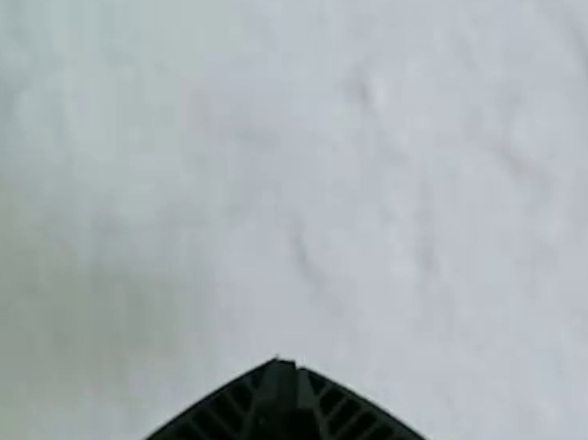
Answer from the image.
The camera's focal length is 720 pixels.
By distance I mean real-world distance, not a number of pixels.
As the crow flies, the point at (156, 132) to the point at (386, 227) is 0.06 m.
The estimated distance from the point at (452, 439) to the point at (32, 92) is 0.14 m.
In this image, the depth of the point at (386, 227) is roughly 0.18 m.
